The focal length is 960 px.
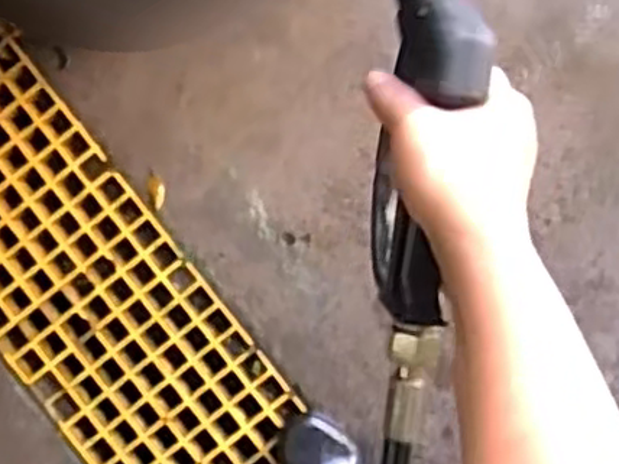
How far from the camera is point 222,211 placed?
51.15 inches

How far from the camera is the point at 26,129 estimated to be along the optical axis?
4.362 ft

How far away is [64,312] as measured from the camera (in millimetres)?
1330

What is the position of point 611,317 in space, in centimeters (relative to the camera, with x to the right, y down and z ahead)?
(38.8, 11.0, 121.7)

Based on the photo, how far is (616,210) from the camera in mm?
1211

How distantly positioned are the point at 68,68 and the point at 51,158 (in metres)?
0.125

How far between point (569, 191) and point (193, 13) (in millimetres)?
523

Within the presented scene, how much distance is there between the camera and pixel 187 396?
4.323 ft

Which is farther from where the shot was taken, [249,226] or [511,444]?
[249,226]

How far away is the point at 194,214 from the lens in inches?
51.32

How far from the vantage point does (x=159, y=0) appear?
1.088 metres

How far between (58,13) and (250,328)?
498mm

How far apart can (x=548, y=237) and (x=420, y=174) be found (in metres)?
0.800

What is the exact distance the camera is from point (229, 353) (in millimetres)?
1307

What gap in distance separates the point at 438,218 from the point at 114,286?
0.927m

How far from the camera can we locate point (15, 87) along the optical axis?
4.356 feet

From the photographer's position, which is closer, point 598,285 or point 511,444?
point 511,444

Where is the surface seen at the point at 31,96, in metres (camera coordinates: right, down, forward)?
(-0.381, -0.187, 1.327)

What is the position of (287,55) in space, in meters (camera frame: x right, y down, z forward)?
(-0.030, -0.240, 1.297)

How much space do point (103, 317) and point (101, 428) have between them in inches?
6.03

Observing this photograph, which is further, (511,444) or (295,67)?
(295,67)
